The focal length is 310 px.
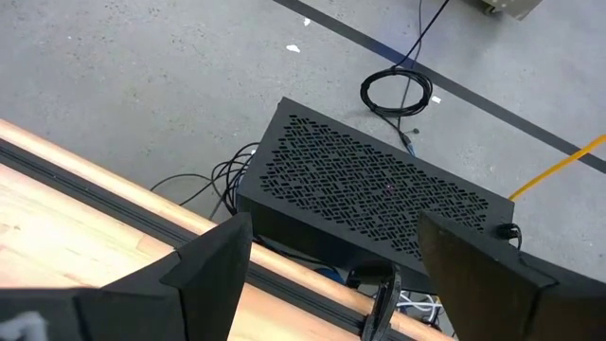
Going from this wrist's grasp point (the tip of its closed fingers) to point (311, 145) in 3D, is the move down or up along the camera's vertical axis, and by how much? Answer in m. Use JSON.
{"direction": "up", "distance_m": 0.077}

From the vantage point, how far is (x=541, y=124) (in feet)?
5.19

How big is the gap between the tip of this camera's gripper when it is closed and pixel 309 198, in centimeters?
52.6

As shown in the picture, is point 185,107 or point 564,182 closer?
point 185,107

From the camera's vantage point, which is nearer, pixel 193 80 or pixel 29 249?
pixel 29 249

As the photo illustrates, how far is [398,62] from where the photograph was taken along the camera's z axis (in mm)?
1514

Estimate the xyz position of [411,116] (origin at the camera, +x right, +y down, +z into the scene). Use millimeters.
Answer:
(509, -263, 1450)

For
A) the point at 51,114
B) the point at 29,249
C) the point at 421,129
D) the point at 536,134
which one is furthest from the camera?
the point at 536,134

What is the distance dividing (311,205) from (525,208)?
131.3 centimetres

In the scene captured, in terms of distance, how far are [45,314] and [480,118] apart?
5.796ft

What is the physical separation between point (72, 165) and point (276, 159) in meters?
0.38

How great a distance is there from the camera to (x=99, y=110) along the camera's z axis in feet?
3.93

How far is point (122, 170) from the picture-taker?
3.776 feet

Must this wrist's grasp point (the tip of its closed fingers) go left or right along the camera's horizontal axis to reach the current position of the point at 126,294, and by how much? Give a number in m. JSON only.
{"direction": "left", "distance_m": 0.036}

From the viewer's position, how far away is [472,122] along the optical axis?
1507 mm

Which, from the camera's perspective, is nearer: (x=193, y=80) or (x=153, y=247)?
(x=153, y=247)

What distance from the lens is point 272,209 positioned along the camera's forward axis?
0.62 m

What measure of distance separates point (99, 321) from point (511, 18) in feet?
7.55

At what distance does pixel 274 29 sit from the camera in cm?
143.8

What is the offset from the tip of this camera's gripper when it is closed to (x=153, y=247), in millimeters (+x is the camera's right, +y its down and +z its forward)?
(-158, 55, 191)

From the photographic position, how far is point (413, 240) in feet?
2.13

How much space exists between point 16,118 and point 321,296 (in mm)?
1406

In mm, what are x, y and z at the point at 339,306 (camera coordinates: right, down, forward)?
(35, 133, 304)

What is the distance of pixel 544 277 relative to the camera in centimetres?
6.1

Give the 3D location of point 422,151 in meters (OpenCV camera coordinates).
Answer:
(0.549, -0.099, 1.415)

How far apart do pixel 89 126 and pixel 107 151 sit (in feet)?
0.41

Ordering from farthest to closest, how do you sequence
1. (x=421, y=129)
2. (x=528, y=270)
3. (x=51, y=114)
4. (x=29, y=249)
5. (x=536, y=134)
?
(x=536, y=134), (x=421, y=129), (x=51, y=114), (x=29, y=249), (x=528, y=270)
